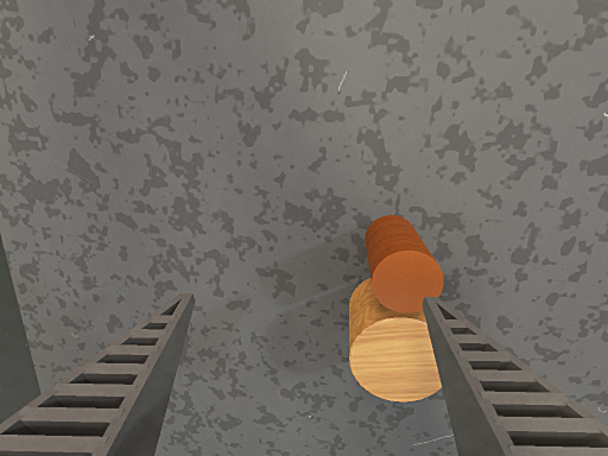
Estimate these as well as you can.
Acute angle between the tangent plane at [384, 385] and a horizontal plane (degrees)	0
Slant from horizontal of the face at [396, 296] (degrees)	0
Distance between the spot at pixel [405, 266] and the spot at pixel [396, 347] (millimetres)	47
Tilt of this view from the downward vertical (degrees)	19
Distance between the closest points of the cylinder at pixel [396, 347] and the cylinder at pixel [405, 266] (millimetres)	8
